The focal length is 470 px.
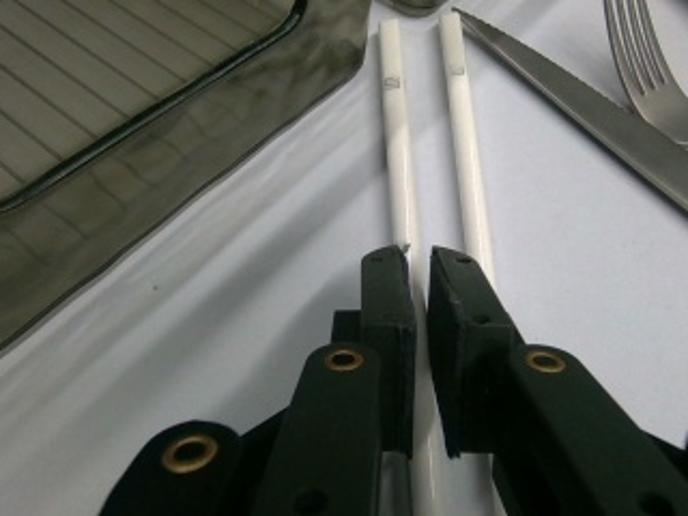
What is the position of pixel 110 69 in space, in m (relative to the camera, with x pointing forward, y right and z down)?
(0.144, -0.070, -0.057)

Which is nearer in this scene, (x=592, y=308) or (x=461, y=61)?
(x=592, y=308)

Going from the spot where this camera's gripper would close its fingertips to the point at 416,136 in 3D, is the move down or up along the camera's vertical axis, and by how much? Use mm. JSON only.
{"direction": "up", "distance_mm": 44}

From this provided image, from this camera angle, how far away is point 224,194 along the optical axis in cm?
12.8

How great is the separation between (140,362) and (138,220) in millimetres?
33

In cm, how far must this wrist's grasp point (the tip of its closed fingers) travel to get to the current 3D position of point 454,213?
2.3

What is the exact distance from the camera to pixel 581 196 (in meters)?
0.134

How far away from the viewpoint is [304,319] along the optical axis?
0.112 meters

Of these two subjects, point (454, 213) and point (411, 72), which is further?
point (411, 72)

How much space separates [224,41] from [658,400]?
0.161 metres

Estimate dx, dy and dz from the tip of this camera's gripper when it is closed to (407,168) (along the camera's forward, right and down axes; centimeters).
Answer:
(2.1, 0.1, -3.2)

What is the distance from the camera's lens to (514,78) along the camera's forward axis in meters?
0.157

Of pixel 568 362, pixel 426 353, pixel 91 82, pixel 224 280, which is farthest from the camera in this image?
pixel 91 82

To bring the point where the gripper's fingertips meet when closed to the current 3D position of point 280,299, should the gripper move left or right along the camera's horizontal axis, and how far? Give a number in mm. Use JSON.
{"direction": "left", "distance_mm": 33}

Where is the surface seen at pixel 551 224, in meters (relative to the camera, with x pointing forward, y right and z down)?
(0.128, 0.059, -0.009)

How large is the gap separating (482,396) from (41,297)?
0.092 meters

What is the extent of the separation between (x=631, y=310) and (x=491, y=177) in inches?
2.06

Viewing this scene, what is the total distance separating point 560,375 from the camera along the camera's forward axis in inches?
2.54

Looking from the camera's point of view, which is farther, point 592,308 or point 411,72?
point 411,72

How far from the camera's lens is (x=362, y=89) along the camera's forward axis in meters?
0.150

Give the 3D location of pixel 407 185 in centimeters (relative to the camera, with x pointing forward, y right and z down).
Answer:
(12.9, 1.8, -2.0)

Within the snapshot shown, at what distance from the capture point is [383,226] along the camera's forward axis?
0.399 ft

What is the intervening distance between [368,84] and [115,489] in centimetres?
13.3

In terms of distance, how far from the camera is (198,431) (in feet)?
0.198

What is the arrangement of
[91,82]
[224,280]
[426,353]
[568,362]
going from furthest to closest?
[91,82]
[224,280]
[426,353]
[568,362]

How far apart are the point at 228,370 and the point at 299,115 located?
78 millimetres

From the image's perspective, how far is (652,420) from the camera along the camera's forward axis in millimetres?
92
